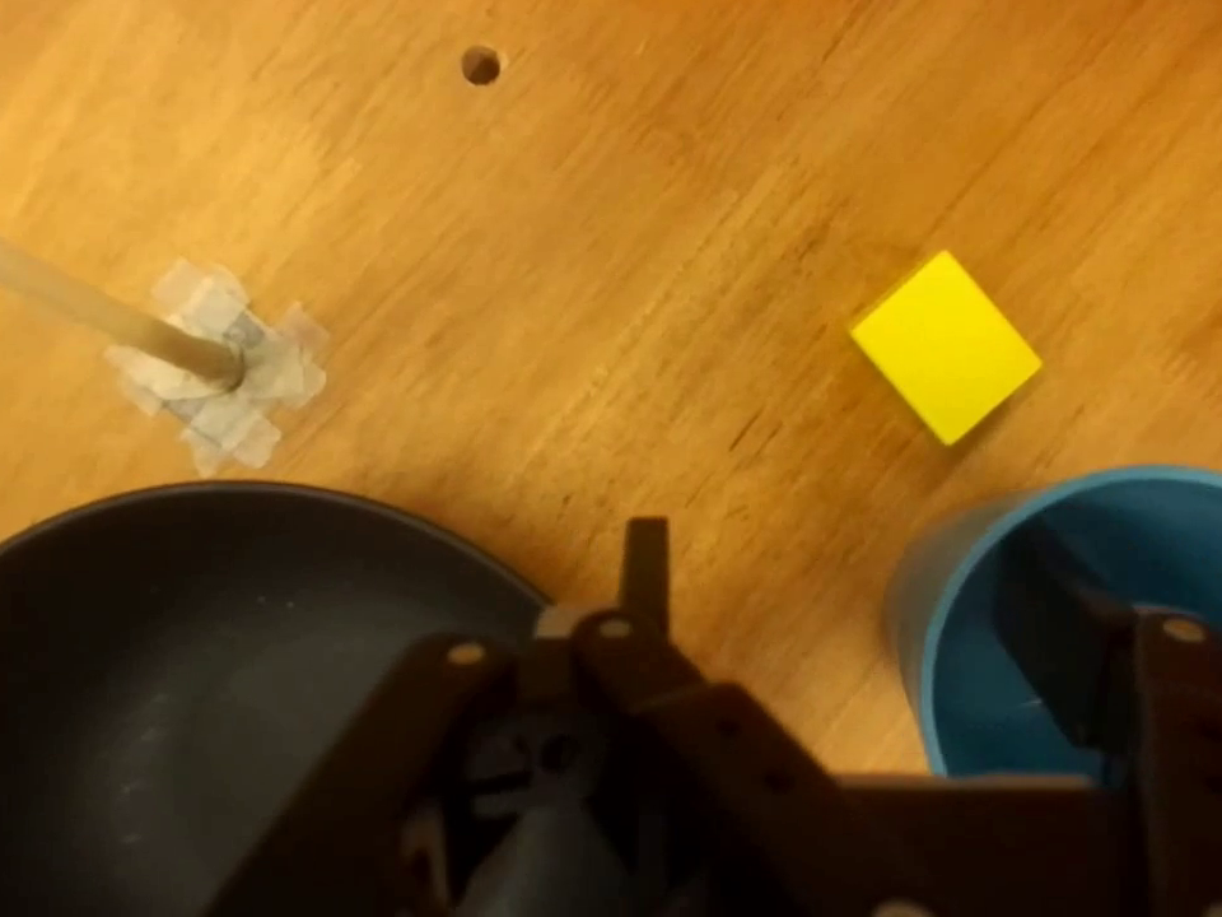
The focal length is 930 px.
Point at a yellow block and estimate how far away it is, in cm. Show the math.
Pixel: (950, 354)
Opposite edges: (896, 289), (996, 407)
Apparent size = √((996 − 896)² + (407 − 289)²) = 155 px
Actual size ≈ 3.4 cm
Depth = focal length × actual size / apparent size = 930 × 3.4 / 155 = 20.4 cm
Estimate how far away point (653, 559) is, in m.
0.146
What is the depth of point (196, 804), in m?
0.237
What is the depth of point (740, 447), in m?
0.237
